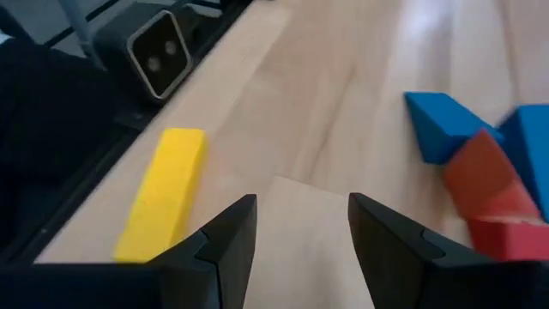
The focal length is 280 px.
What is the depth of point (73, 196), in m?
0.151
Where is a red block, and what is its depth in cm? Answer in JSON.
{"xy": [483, 183], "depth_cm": 13.1}
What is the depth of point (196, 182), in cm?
15.3
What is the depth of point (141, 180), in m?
0.158
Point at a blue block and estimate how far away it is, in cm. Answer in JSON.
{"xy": [447, 124], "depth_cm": 15.4}
